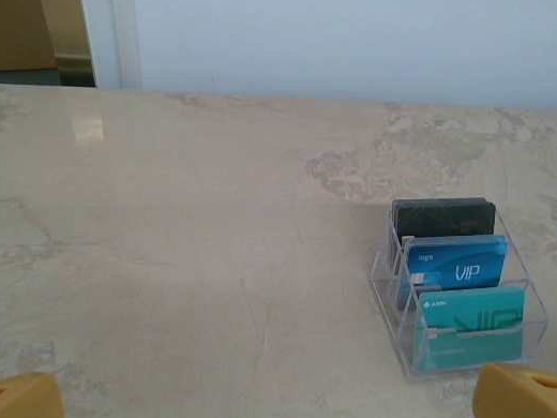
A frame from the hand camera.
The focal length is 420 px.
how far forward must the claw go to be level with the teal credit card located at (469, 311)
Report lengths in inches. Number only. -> 7.3
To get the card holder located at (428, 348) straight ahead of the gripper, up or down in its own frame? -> down
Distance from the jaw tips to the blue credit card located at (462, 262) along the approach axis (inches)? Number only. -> 8.4
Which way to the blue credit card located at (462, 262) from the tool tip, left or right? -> right
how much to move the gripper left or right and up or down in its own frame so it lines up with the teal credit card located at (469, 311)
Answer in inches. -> 6.1 right, 4.6 down
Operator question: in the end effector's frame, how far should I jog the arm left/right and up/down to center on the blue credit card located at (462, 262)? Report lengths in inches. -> 6.1 right, 3.6 down
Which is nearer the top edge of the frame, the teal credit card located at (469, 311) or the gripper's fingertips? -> The teal credit card located at (469, 311).
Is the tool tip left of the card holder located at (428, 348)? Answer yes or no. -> Yes.
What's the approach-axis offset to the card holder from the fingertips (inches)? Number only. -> 6.5
